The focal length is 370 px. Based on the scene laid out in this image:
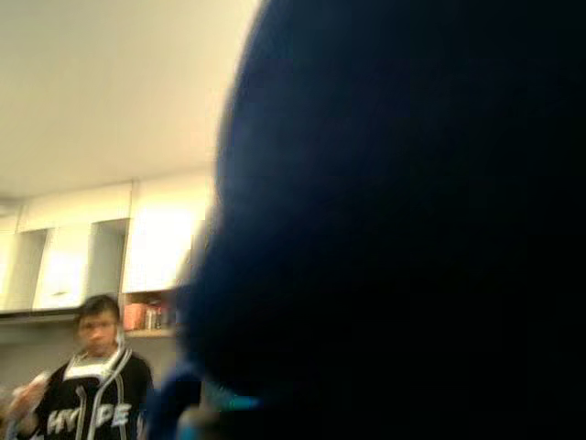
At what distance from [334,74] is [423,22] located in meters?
0.018

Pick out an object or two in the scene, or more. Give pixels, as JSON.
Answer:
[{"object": "person", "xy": [92, 384]}]

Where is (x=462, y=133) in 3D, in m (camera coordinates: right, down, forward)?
(0.030, -0.014, 0.065)

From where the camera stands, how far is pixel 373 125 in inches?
2.73

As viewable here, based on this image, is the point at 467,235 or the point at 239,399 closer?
the point at 467,235

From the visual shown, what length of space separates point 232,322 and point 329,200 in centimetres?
3.3

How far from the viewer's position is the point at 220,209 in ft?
0.259

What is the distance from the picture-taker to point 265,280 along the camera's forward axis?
7.5 cm

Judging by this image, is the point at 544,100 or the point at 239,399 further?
the point at 239,399

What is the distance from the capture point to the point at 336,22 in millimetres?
69

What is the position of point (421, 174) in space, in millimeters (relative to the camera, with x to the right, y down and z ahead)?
(23, -7, 66)

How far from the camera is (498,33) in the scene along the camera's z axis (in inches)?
2.45

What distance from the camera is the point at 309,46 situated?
70 mm

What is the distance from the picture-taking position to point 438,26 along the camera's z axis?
0.066 m

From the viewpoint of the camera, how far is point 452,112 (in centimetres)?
6.5

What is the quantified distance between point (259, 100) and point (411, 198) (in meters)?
0.035

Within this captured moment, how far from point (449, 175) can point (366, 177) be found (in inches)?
0.56
